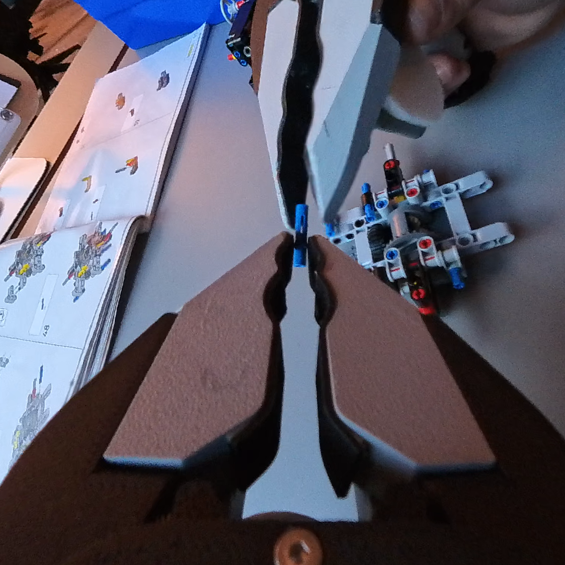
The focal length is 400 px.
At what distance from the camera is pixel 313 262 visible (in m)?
0.12

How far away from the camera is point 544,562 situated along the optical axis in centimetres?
5.1

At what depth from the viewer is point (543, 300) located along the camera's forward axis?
6.66 inches

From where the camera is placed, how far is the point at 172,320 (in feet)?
0.31

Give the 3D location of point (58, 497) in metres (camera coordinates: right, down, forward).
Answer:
(-0.033, 0.032, 0.062)

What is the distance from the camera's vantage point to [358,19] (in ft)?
0.43

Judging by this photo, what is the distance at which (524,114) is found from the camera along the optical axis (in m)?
0.21

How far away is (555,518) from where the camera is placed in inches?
2.19

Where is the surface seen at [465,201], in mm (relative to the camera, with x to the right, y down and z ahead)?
(98, -43, 207)

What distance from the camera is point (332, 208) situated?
5.63 inches

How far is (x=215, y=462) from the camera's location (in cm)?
6.7

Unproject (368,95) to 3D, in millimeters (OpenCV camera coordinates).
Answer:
(30, -63, 132)

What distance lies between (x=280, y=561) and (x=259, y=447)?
0.074 ft
